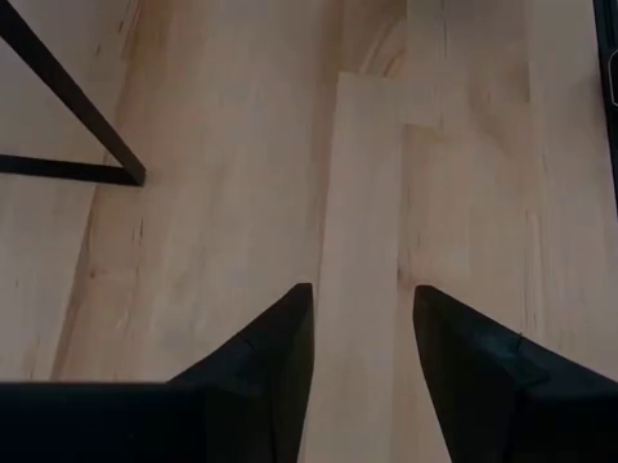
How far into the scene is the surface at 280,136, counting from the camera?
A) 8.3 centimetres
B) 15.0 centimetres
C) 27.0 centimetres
C
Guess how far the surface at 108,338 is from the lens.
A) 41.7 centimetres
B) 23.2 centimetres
B
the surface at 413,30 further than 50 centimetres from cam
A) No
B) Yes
A
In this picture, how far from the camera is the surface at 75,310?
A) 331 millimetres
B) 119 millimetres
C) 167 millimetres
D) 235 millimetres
D
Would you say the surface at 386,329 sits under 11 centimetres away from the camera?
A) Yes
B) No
B
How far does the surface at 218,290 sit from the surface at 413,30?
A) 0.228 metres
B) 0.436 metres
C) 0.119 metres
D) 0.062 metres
A
